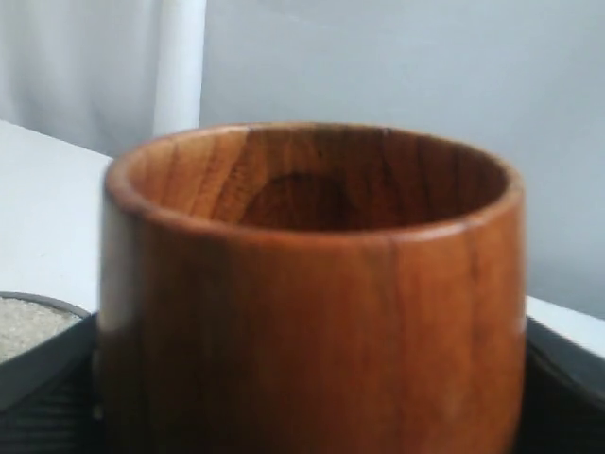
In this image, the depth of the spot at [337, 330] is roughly 6.2 centimetres.
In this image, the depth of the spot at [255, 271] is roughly 6.0 centimetres.
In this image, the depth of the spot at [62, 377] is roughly 7.5 centimetres.
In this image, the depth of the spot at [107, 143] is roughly 77.2 centimetres.
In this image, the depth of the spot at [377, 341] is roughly 6.3 centimetres.
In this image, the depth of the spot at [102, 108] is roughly 74.2 centimetres.
